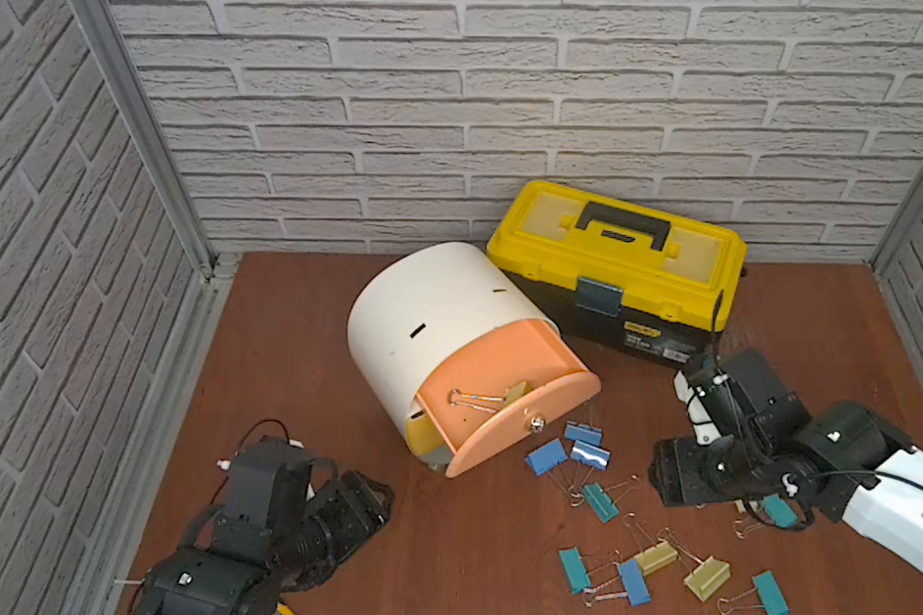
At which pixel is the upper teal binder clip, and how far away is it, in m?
(600, 500), 0.942 m
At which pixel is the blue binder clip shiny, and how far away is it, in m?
(593, 455), 0.980 m
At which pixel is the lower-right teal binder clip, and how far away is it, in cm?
(763, 592), 87.0 cm
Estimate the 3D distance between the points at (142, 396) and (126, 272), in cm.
19.4
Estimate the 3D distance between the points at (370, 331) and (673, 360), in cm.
45.2
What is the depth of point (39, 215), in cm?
82.7
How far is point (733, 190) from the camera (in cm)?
115.9
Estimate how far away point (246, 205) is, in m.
1.18
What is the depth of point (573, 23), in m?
0.94
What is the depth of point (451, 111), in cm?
104.4
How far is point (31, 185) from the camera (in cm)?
81.5
